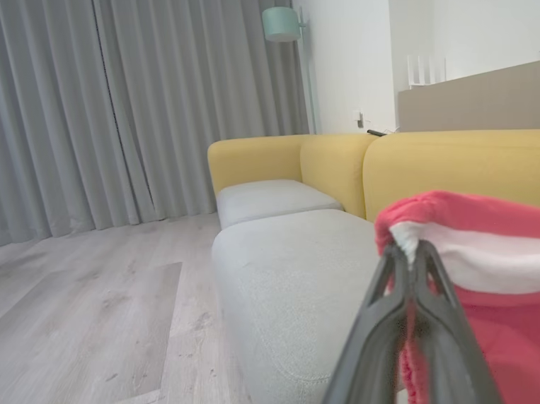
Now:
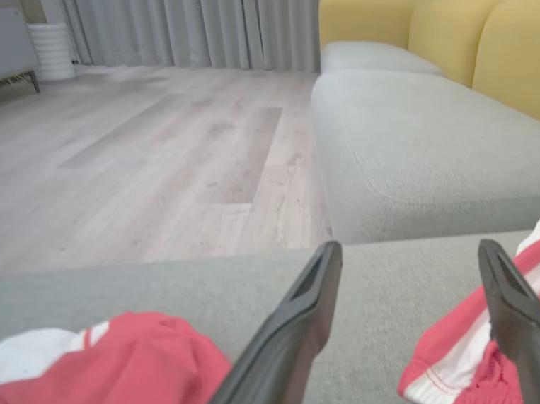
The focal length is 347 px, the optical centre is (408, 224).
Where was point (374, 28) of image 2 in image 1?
[265, 167]
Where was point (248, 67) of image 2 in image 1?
[137, 222]
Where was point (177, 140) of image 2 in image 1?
[63, 330]
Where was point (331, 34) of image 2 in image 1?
[224, 180]
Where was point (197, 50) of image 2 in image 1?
[77, 215]
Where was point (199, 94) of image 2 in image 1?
[85, 266]
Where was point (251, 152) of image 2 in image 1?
[152, 324]
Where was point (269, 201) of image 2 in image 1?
[180, 380]
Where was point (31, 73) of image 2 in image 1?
out of view
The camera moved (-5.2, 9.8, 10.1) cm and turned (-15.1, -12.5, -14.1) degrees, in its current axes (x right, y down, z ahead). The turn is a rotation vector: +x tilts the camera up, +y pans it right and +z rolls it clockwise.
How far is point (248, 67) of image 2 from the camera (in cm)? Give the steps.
Same point in image 1: (137, 222)
Lens distortion: too large to triangulate
Estimated depth ≈ 305.8 cm
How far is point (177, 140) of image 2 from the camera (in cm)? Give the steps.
Same point in image 1: (63, 330)
Lens distortion: too large to triangulate
Estimated depth ≈ 148.5 cm
